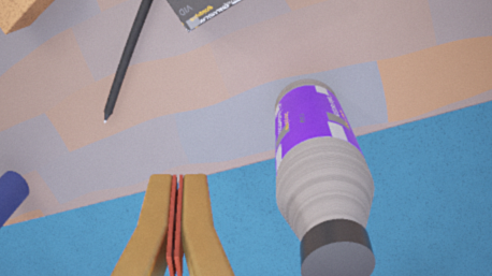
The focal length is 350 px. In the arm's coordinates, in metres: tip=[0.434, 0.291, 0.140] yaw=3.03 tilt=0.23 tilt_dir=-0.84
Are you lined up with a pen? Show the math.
Pen: at (130, 48)
Going straight down, the gripper lands at: (223, 77)
Offset right in the picture ≈ -0.069 m
Offset up in the picture ≈ 0.023 m
Picture right, in the arm's axes = (cos(yaw), sin(yaw)) = (cos(3.03), sin(3.03)) = (-0.994, 0.111)
Picture up, in the arm's axes = (-sin(yaw), cos(yaw)) = (-0.111, -0.994)
Move = offset right × picture right + offset up × picture up = -0.069 × (-0.994, 0.111) + 0.023 × (-0.111, -0.994) = (0.066, -0.031) m
Target = tip + move = (0.434, 0.291) + (0.066, -0.031) = (0.500, 0.260) m
Length of the move = √(0.066² + (-0.031)²) = 0.073 m
Lined up (within 0.02 m)? 0.073 ≥ 0.02, so no
